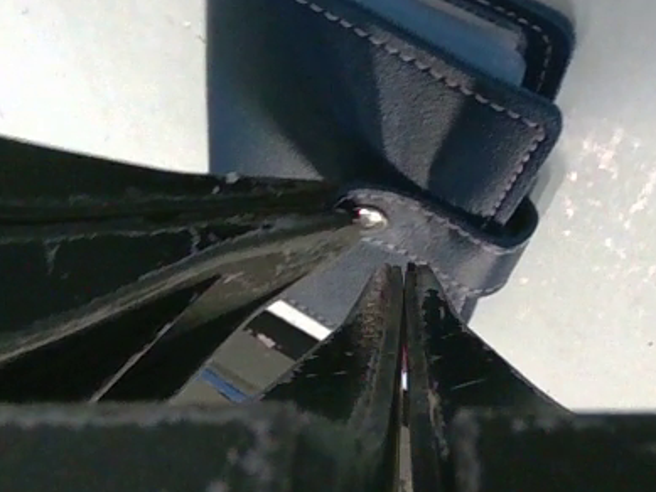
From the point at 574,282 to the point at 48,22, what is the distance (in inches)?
6.58

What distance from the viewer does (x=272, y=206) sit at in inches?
5.49

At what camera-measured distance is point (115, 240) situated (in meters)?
0.12

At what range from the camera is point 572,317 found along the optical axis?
0.17m

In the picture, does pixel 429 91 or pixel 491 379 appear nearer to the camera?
pixel 491 379

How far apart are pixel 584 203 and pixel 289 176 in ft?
0.21

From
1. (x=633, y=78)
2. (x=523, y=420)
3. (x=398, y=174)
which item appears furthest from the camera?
(x=398, y=174)

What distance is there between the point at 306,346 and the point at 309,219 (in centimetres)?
13.0

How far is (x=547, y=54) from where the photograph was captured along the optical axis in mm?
121

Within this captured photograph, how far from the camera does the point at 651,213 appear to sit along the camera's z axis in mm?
135

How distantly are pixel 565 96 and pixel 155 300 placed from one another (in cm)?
8.1

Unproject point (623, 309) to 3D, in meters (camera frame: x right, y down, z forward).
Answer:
(0.066, 0.014, 0.157)

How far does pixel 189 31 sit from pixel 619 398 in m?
0.14

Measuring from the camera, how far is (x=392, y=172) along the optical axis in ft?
0.48

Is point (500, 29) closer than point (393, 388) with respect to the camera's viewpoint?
No

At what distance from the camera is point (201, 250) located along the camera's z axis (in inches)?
4.85

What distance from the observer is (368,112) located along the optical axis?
138mm

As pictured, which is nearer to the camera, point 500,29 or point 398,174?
point 500,29

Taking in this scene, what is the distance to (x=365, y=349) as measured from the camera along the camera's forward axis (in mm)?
99

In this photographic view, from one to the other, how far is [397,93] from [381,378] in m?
0.06

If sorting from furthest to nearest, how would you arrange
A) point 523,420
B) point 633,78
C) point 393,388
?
point 633,78 > point 393,388 > point 523,420

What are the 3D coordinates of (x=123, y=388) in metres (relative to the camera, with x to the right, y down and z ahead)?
(-0.037, 0.026, 0.142)

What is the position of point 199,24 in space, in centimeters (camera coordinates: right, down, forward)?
(-3.1, -5.4, 17.7)
